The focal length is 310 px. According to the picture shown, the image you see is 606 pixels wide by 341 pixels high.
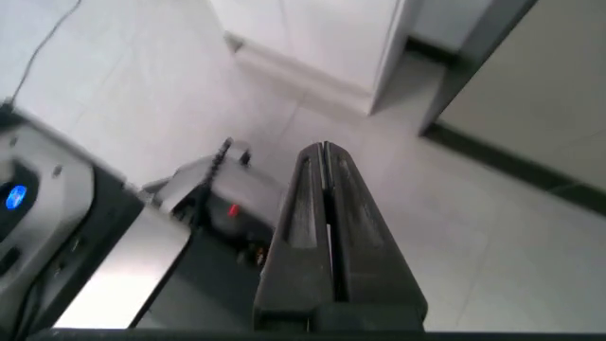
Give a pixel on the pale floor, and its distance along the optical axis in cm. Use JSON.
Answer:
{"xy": [398, 170], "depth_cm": 104.6}

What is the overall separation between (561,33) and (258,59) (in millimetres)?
844

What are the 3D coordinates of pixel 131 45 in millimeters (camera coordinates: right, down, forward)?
(-632, -456, 1157)

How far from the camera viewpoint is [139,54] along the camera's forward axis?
3.783 ft

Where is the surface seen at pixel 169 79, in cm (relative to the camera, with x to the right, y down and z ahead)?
(-47.9, -32.7, 113.9)

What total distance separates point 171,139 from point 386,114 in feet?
2.521

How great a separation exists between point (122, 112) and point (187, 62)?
0.309 meters

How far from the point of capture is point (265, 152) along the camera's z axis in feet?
3.592

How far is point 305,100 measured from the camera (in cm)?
108.7

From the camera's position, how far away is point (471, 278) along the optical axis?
1.010 meters

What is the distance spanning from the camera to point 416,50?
1057 mm

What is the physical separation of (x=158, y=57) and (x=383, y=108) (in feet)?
2.735

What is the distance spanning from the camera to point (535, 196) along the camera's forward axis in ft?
3.289

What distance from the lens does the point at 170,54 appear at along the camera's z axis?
1.141 m

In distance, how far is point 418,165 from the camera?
104.1cm
